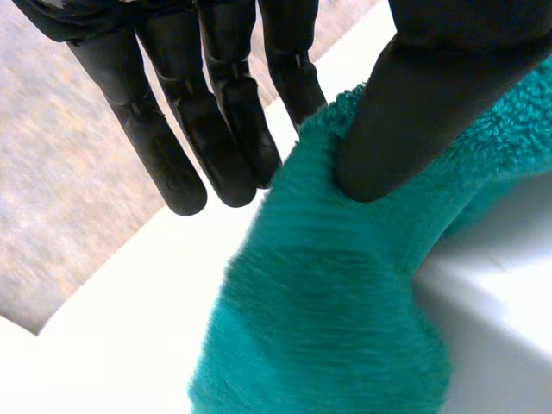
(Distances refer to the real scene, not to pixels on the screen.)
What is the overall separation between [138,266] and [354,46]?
46.9 cm

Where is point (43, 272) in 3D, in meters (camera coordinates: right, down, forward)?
(-0.378, 0.102, 0.544)

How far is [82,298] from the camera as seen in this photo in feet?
1.65

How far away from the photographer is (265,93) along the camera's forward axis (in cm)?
61.9

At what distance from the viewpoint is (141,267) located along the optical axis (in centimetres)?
42.6

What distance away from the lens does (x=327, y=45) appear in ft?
2.11

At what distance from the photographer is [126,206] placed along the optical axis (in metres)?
0.57

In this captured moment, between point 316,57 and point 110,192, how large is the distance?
17.55 inches

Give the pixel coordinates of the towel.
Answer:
[328,320]

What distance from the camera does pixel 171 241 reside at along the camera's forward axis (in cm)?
42.2

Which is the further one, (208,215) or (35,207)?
(35,207)

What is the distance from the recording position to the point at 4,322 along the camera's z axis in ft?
1.70

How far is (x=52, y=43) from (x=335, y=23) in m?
0.47

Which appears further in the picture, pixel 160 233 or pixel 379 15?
pixel 379 15

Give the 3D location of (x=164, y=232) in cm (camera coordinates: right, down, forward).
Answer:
(-15.8, 3.2, 47.4)

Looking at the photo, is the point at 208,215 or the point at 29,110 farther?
the point at 29,110

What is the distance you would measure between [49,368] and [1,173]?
0.30 m

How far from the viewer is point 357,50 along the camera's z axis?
0.51m
